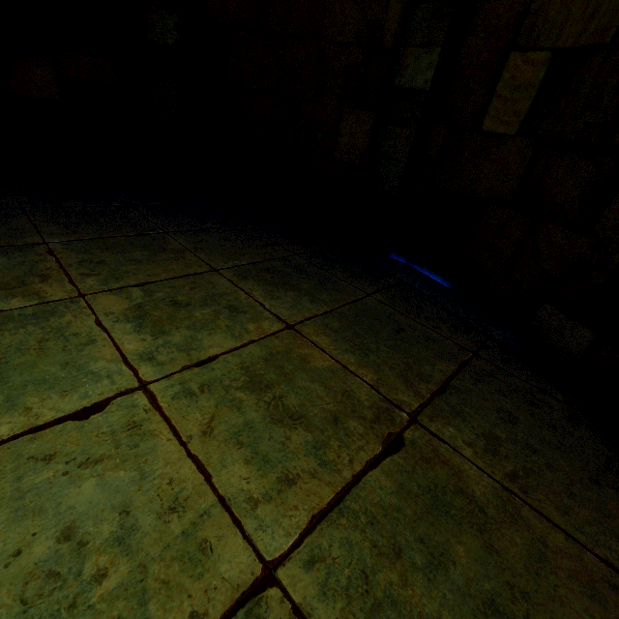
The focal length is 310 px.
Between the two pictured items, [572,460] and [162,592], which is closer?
[162,592]

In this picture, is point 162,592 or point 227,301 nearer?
point 162,592

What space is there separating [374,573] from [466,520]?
0.53 meters

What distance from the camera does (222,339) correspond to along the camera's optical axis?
2191mm

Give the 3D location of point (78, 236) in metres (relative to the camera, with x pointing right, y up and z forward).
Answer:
(-2.37, 0.75, 3.18)

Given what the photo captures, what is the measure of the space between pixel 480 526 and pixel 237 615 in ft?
3.55

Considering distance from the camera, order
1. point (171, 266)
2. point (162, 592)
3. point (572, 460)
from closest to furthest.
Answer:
point (162, 592) → point (572, 460) → point (171, 266)

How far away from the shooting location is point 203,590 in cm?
105

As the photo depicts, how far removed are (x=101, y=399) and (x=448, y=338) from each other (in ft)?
8.56

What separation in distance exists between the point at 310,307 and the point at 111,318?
1542 millimetres

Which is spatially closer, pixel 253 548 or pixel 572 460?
pixel 253 548

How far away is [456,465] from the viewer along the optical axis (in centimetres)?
166

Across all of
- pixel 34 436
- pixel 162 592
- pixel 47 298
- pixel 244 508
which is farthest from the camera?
pixel 47 298

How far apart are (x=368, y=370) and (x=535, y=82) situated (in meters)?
2.92

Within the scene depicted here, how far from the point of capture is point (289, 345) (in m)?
2.27

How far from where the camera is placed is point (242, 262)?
11.0 feet

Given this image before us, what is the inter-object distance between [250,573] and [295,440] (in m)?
0.58

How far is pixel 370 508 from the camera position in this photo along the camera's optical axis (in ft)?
4.54

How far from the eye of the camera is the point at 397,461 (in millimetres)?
1609

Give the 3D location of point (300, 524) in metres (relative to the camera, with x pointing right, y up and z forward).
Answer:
(-0.04, -0.89, 1.28)

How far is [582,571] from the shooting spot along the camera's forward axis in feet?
4.33

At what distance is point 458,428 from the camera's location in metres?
1.88

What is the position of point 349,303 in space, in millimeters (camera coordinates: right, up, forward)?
(390, 61, 3010)
